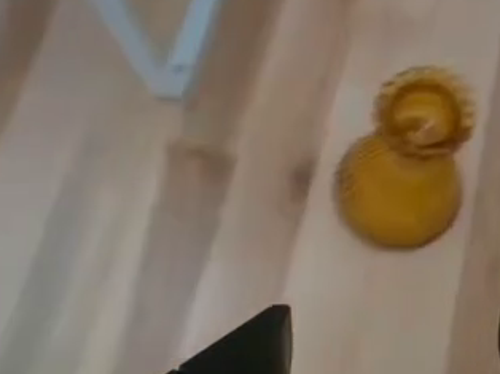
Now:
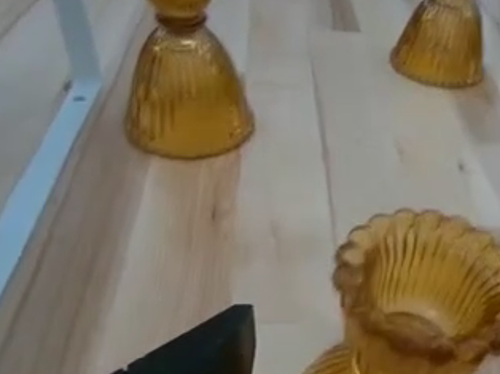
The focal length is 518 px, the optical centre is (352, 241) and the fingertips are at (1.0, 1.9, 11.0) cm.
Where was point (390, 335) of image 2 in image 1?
[401, 135]
